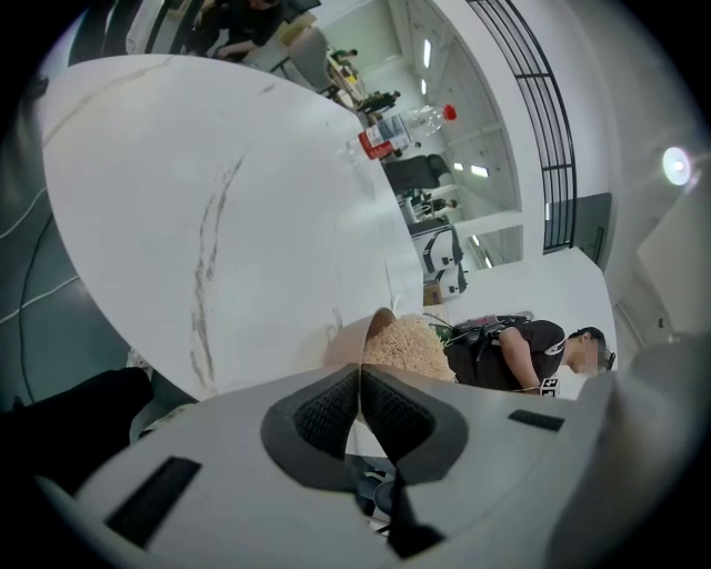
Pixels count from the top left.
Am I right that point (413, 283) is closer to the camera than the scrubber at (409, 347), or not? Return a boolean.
false
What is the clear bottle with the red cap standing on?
The bottle is on the white table with the marble-like pattern.
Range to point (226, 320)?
around 8.6cm
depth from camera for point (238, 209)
around 10.3cm
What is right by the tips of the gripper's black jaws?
A round brown object with pale, stringy fibres
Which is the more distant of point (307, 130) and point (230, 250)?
point (307, 130)
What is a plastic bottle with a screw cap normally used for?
Holding a drink
